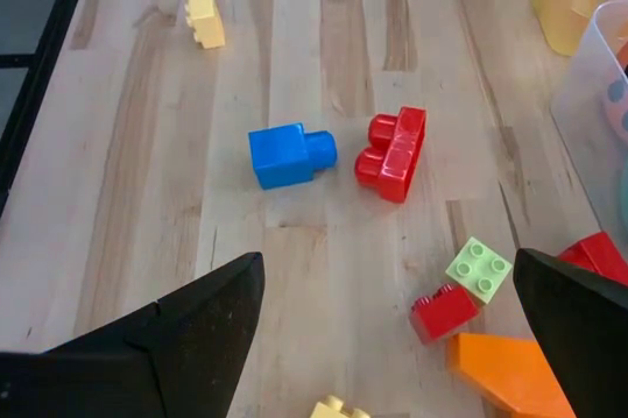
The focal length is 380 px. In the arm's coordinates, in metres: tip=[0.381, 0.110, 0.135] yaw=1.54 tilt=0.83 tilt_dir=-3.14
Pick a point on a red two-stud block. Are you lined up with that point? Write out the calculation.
Red two-stud block: pixel (593, 254)
Going straight down, the gripper lands at: (389, 339)
Offset right in the image ≈ 0.127 m
Offset up in the image ≈ 0.046 m
Image right, in the arm's axes = (cos(yaw), sin(yaw)) = (cos(1.54), sin(1.54)) = (0.031, 1.000)
Image up, in the arm's axes = (-sin(yaw), cos(yaw)) = (-1.000, 0.031)
Move = offset right × image right + offset up × image up = 0.127 × (0.031, 1.000) + 0.046 × (-1.000, 0.031) = (-0.042, 0.128) m
New position = tip + move = (0.381, 0.110) + (-0.042, 0.128) = (0.339, 0.238) m
Distance to move = √((-0.042)² + 0.128²) = 0.135 m
Lined up (within 0.02 m)? 0.135 ≥ 0.02, so no
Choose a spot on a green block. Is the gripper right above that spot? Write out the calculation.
Green block: pixel (479, 268)
Going straight down, the gripper lands at: (389, 339)
Offset right in the image ≈ 0.057 m
Offset up in the image ≈ 0.040 m
Image right, in the arm's axes = (cos(yaw), sin(yaw)) = (cos(1.54), sin(1.54)) = (0.031, 1.000)
Image up, in the arm's axes = (-sin(yaw), cos(yaw)) = (-1.000, 0.031)
Move = offset right × image right + offset up × image up = 0.057 × (0.031, 1.000) + 0.040 × (-1.000, 0.031) = (-0.038, 0.058) m
New position = tip + move = (0.381, 0.110) + (-0.038, 0.058) = (0.343, 0.168) m
Distance to move = √((-0.038)² + 0.058²) = 0.069 m
Lined up (within 0.02 m)? 0.069 ≥ 0.02, so no
